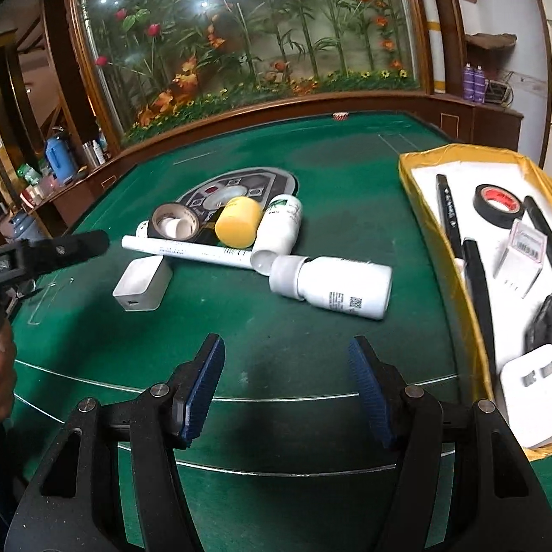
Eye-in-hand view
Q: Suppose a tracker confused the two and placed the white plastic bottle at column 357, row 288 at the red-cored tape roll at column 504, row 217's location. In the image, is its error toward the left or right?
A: right
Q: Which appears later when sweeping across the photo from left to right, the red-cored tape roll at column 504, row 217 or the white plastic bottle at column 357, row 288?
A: the red-cored tape roll
